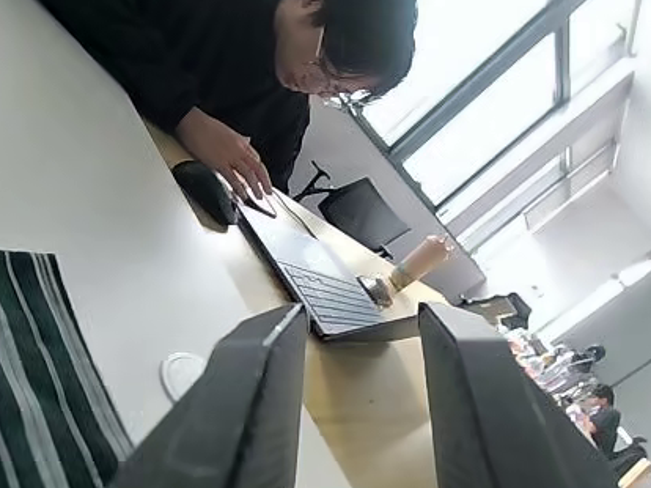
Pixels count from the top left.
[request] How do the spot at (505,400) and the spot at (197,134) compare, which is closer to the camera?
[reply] spot at (505,400)
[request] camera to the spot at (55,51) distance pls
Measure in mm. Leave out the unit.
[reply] 609
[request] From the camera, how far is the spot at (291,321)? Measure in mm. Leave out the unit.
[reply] 87
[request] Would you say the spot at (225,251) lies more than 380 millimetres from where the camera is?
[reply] Yes
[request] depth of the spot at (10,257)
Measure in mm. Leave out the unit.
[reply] 303
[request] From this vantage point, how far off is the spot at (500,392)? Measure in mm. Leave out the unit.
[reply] 63
